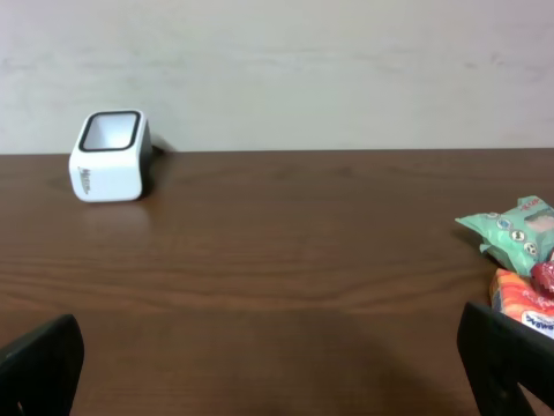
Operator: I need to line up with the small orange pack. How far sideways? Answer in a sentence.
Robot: The TCP must translate sideways to align with the small orange pack, by 186 millimetres right.
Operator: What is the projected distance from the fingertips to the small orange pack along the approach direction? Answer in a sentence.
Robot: To be level with the small orange pack, the gripper must still advance 140 millimetres.
